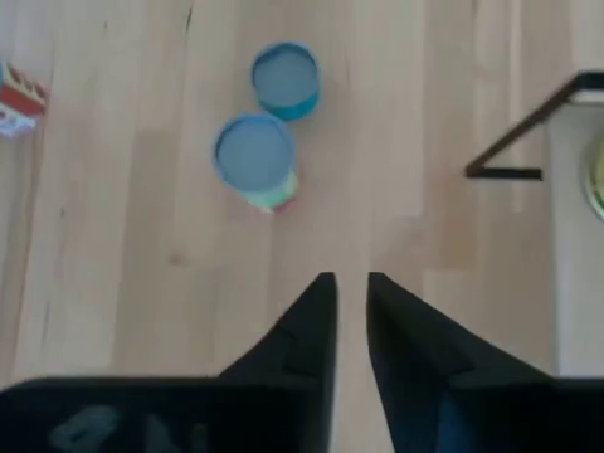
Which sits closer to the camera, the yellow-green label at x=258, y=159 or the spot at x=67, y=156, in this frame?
yellow-green label at x=258, y=159
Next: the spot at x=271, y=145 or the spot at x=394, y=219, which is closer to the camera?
spot at x=271, y=145
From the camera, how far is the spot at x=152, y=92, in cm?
41.2
